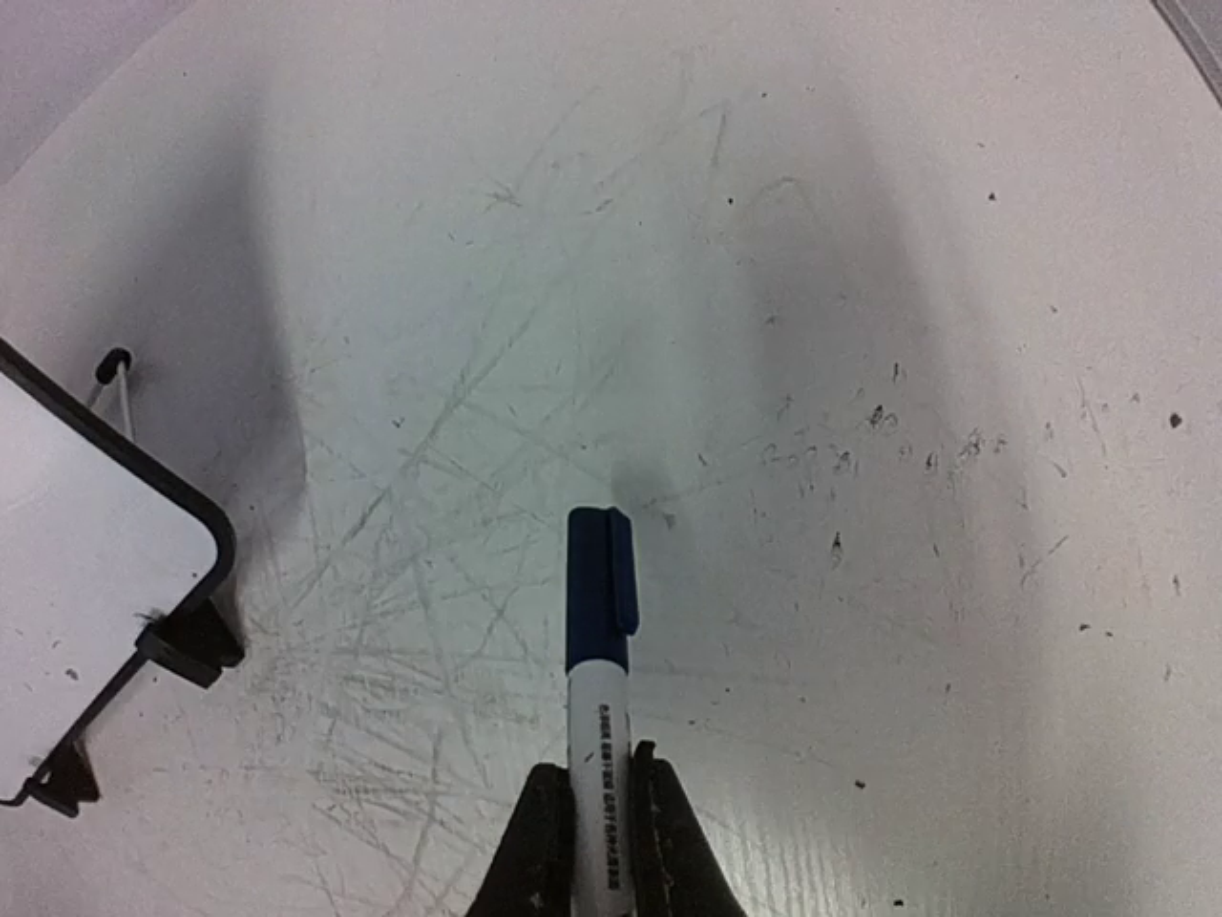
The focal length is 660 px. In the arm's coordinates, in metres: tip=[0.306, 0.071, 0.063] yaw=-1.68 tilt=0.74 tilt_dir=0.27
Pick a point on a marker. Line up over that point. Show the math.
Marker: pixel (600, 616)
Spot straight below the gripper: (611, 791)
Gap right in the picture ≈ -0.006 m
Gap up in the picture ≈ 0.028 m
Picture right, in the arm's axes = (cos(yaw), sin(yaw)) = (cos(-1.68), sin(-1.68)) = (-0.109, -0.994)
Picture up, in the arm's axes = (-sin(yaw), cos(yaw)) = (0.994, -0.109)
Move = gap right · picture right + gap up · picture up = -0.006 · (-0.109, -0.994) + 0.028 · (0.994, -0.109) = (0.028, 0.003) m
Target = tip + move = (0.306, 0.071) + (0.028, 0.003) = (0.334, 0.074) m
Length of the move = √(0.028² + 0.003²) = 0.028 m
Lined up to begin with (within 0.02 m)? 0.028 ≥ 0.02, so no
